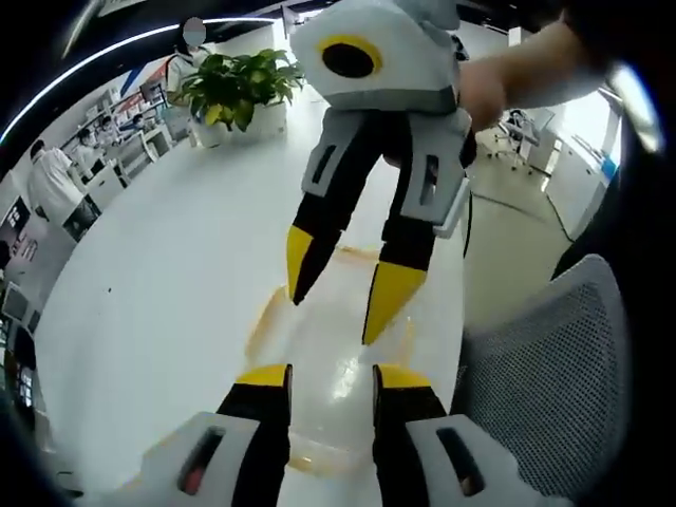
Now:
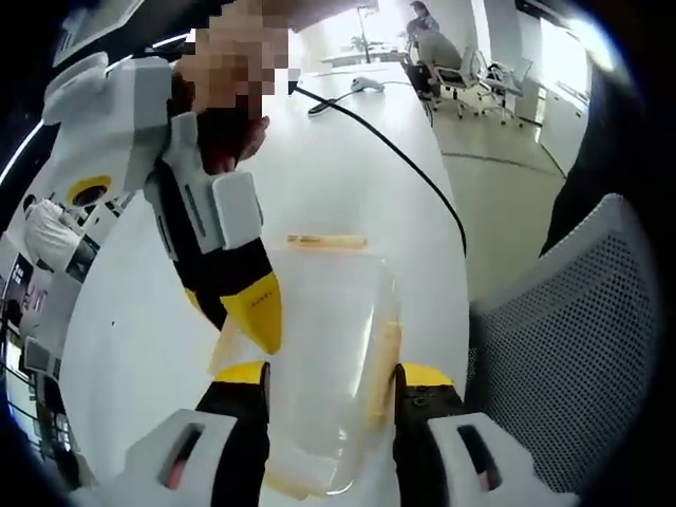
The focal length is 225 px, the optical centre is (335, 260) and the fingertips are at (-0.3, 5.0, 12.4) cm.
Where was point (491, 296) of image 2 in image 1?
[483, 323]
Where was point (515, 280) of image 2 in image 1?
[504, 312]
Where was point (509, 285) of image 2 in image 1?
[498, 316]
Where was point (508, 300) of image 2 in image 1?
[497, 327]
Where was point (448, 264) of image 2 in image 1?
[450, 291]
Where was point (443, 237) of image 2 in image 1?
[450, 266]
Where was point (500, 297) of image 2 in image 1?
[489, 324]
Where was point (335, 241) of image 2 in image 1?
[370, 253]
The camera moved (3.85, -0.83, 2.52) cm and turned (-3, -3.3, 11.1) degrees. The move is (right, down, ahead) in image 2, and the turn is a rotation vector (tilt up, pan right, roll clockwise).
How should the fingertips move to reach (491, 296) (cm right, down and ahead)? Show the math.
Same point in image 1: (483, 323)
Lens distortion: too large to triangulate
Estimated depth: about 16.4 cm
Right of the camera: about 14.1 cm
Down from the camera: about 3.2 cm
From the fingertips = (right, down, depth) - fingertips = (14.1, 3.2, 16.4) - (-0.3, 5.0, 12.4) = (14.4, -1.8, 4.0) cm
Between the fingers? no
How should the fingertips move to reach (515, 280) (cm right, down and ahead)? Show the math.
Same point in image 1: (504, 312)
Lens distortion: too large to triangulate
Estimated depth: about 13.6 cm
Right of the camera: about 14.5 cm
Down from the camera: about 1.6 cm
From the fingertips = (right, down, depth) - fingertips = (14.5, 1.6, 13.6) - (-0.3, 5.0, 12.4) = (14.8, -3.4, 1.2) cm
Between the fingers? no
